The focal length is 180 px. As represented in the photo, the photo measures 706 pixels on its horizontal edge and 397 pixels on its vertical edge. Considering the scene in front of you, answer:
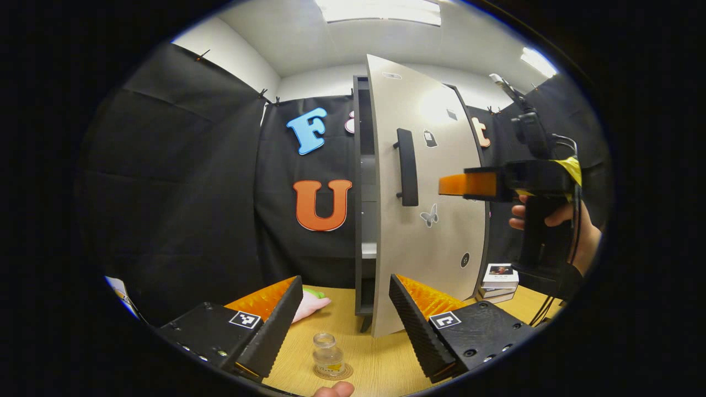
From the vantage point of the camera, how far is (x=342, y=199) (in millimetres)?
910

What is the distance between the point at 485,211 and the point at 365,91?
1.814ft

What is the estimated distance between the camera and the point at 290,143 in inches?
38.37

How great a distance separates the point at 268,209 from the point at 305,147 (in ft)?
1.486

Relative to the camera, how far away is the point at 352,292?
0.782m

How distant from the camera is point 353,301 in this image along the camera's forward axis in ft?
2.248

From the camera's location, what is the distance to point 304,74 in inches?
56.34

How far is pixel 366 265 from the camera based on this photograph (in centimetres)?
43.8

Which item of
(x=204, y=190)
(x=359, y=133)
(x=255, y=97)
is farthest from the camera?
(x=255, y=97)

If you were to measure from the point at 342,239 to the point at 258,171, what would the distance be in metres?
0.645

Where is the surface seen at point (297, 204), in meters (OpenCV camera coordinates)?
(-0.294, 0.024, 0.930)

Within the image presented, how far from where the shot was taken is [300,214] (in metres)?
0.921

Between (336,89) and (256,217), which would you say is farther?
(336,89)

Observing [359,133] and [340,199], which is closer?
[359,133]

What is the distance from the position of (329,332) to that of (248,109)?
1.301m

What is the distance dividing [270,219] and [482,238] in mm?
967

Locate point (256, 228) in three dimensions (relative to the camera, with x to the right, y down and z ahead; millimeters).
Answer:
(-542, 183, 898)

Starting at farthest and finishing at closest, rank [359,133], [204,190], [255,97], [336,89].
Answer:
[336,89] > [255,97] > [204,190] > [359,133]

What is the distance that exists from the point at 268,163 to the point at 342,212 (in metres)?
0.537

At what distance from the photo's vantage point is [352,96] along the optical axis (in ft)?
3.334

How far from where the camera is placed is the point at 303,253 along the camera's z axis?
903 millimetres

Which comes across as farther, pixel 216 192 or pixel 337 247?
pixel 337 247

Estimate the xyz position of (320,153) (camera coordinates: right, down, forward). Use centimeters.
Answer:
(-17.5, -30.2, 95.9)
